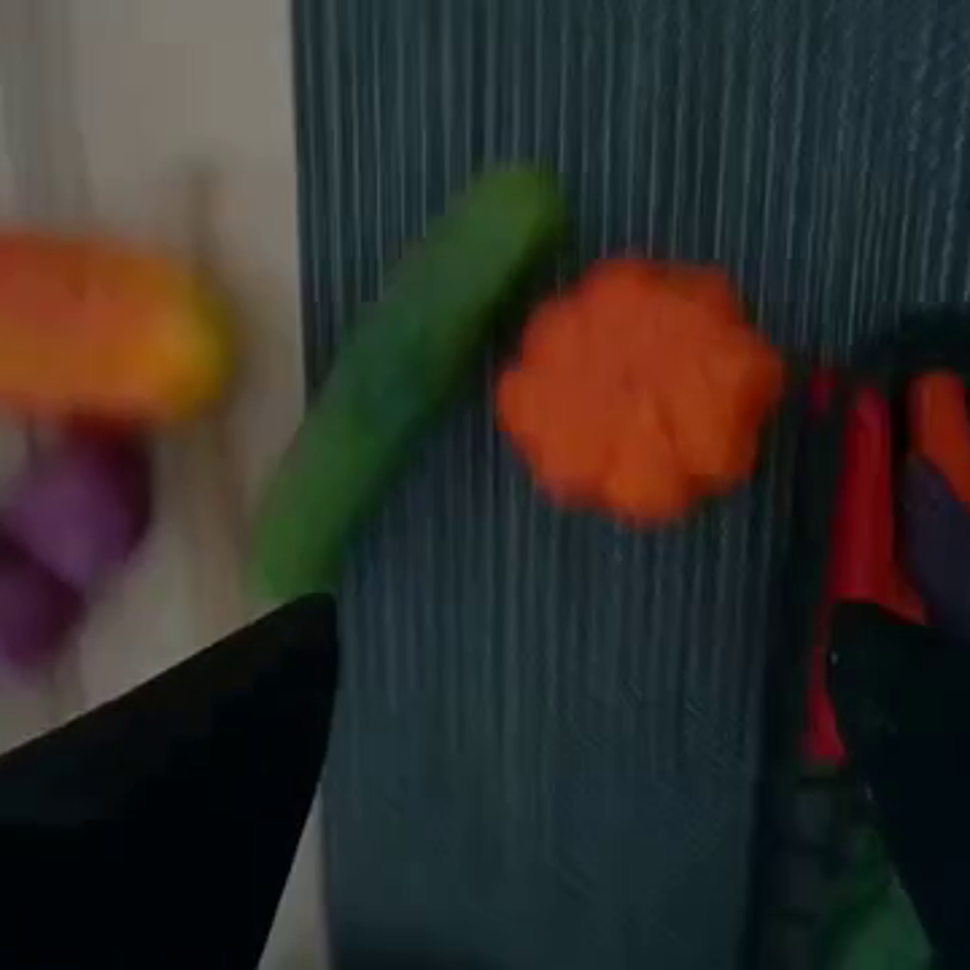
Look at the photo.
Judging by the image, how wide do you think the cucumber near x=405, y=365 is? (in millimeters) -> To grasp the cucumber near x=405, y=365, the gripper must open about 39 millimeters.
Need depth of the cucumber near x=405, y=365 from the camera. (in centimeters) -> From where the picture was taken, the cucumber near x=405, y=365 is about 25.7 centimeters away.
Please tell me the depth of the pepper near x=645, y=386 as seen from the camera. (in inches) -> The depth of the pepper near x=645, y=386 is 9.2 inches.
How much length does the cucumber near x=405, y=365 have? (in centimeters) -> End to end, the cucumber near x=405, y=365 spans about 15.7 centimeters.
